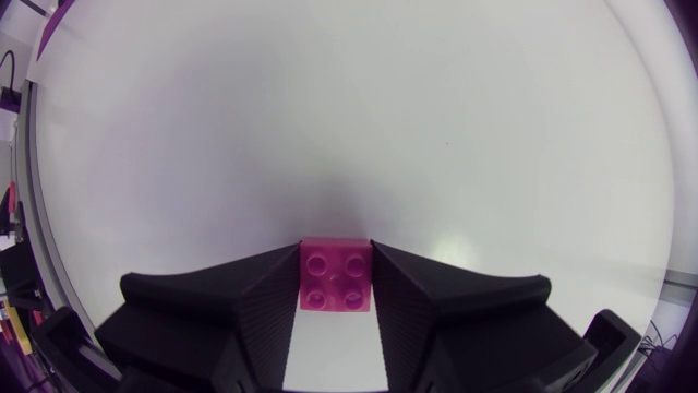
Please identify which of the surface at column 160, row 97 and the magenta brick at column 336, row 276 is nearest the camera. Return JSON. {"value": "magenta brick at column 336, row 276"}
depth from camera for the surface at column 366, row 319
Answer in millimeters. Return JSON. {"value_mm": 117}
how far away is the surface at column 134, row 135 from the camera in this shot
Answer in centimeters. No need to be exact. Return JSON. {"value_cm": 12}
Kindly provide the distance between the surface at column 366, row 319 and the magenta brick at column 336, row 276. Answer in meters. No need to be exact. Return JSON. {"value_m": 0.04}
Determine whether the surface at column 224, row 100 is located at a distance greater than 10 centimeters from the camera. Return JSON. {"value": true}
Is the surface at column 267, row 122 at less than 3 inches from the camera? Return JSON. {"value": false}
